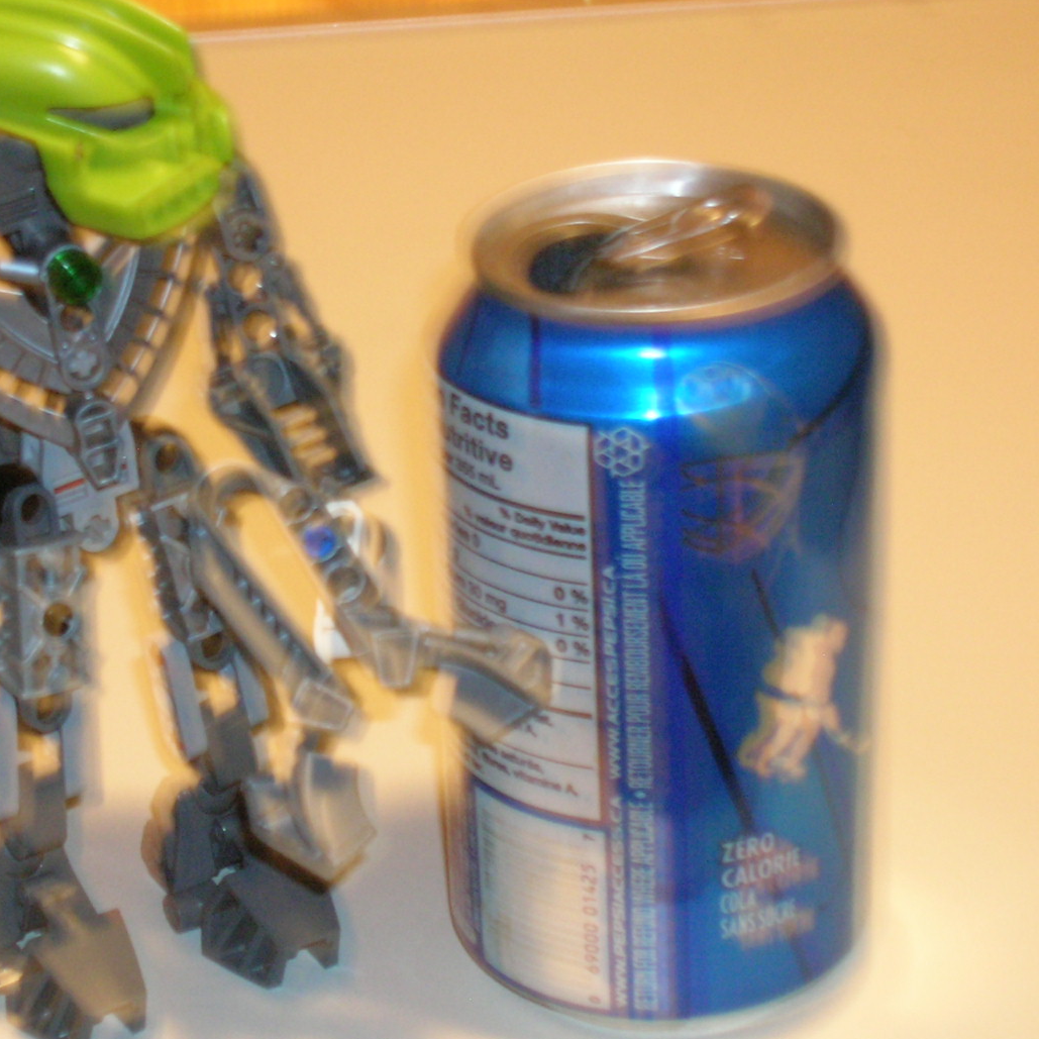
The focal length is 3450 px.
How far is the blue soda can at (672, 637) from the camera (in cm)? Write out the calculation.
Edge pixels: (656, 163), (656, 1025)
True span ≈ 13.4 cm
Span in the image = 1025 - 163 = 862 px
Depth = focal length · true span / span in the image = 3450 · 13.4 / 862 = 53.6 cm
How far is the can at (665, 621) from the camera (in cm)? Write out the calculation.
Edge pixels: (654, 158), (654, 1024)
True span ≈ 13.4 cm
Span in the image = 1024 - 158 = 866 px
Depth = focal length · true span / span in the image = 3450 · 13.4 / 866 = 53.4 cm
